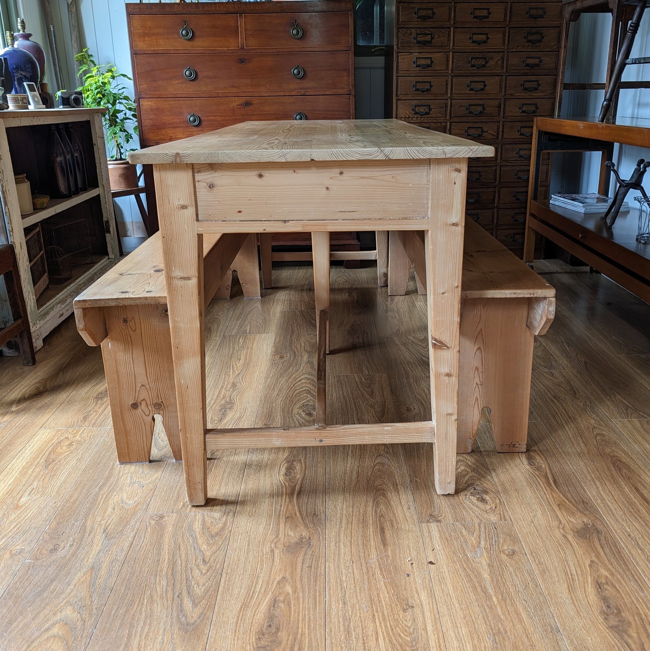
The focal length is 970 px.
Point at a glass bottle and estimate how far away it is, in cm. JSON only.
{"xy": [58, 166], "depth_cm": 370.0}
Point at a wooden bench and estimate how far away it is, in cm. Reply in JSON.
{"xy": [148, 334], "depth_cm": 233.4}
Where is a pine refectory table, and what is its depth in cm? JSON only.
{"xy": [316, 205], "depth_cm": 206.9}
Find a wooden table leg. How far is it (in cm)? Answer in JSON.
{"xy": [185, 316], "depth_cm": 213.7}
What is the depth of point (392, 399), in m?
2.756
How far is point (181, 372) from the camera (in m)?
2.175
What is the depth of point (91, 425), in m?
2.660
